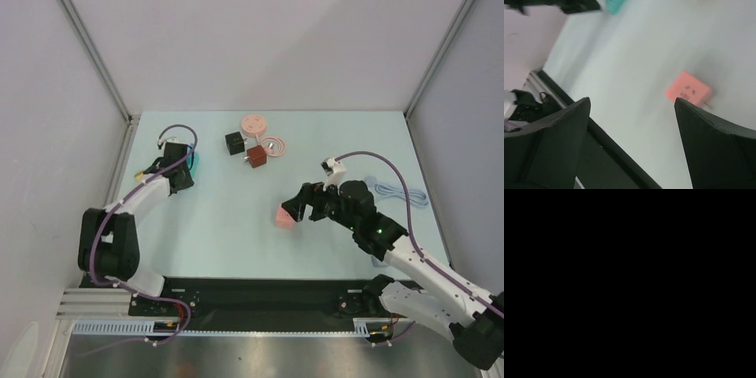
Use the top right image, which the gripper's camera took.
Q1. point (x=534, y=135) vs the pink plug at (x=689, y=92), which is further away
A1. pink plug at (x=689, y=92)

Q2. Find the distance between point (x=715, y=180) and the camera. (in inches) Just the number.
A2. 3.3

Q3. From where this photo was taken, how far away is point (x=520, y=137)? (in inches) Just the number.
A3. 2.5

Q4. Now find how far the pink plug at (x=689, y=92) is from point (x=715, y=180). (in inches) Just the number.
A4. 8.8

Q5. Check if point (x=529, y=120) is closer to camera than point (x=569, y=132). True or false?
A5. false

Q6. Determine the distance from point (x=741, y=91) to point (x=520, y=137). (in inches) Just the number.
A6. 13.3

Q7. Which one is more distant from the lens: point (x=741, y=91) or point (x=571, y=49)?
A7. point (x=571, y=49)

